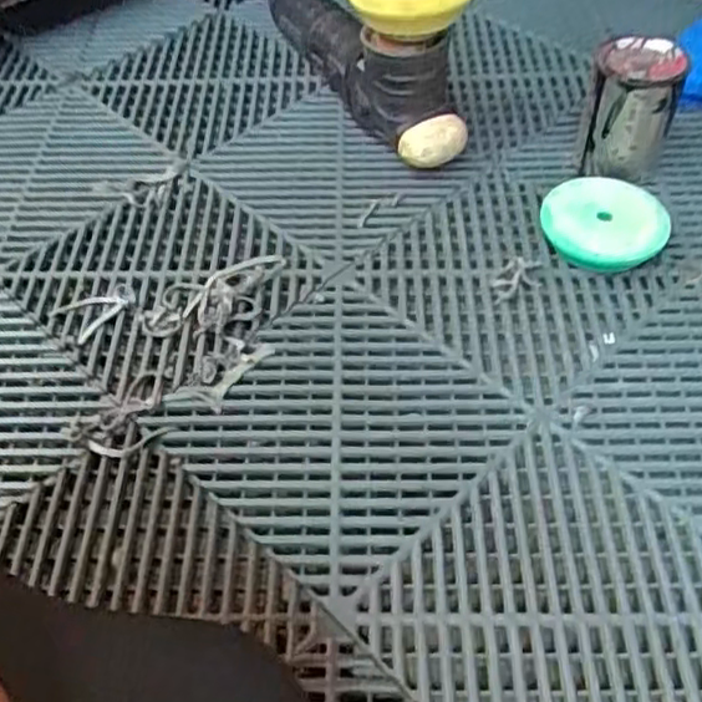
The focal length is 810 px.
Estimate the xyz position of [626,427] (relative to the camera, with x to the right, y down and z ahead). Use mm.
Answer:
(186, 52, 545)

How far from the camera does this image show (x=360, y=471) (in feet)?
1.724

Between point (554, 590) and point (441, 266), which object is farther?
point (441, 266)

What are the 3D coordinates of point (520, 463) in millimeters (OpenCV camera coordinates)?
(112, 74, 533)

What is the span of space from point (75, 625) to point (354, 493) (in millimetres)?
205

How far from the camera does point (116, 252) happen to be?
676 mm

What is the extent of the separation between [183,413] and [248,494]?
79mm

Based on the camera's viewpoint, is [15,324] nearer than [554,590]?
No

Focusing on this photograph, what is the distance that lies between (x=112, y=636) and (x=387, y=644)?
0.168 metres

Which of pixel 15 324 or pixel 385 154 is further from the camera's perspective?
pixel 385 154

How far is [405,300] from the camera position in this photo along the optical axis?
0.628m

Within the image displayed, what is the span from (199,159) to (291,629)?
0.451 meters

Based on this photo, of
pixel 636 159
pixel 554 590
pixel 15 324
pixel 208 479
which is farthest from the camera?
pixel 636 159

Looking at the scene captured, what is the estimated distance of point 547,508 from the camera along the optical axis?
514mm

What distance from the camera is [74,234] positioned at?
2.250 ft

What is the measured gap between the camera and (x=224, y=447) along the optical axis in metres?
0.540

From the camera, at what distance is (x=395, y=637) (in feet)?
1.497

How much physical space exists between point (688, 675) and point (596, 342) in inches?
9.37

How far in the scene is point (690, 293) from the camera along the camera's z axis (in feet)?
2.034

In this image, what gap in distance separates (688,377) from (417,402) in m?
0.192

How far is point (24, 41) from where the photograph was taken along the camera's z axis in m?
0.891

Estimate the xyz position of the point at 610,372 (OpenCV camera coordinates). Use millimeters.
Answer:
(184, 15, 573)

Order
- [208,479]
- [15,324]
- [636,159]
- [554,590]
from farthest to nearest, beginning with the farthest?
[636,159], [15,324], [208,479], [554,590]
